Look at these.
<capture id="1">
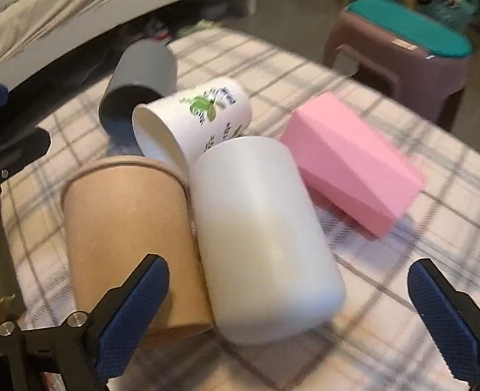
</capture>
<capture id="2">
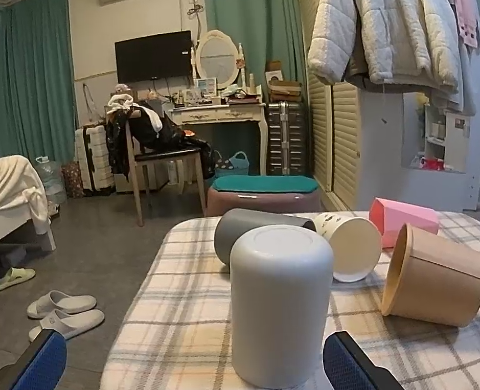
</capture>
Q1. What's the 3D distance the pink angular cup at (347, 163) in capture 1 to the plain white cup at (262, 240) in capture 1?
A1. 8.0 cm.

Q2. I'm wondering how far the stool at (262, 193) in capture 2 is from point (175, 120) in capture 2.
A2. 178.7 cm.

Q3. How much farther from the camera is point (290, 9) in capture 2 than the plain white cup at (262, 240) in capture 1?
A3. 233.9 cm.

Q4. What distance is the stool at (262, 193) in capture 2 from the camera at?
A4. 85.2 cm.

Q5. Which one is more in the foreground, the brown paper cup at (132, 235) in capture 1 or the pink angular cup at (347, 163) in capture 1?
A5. The brown paper cup.

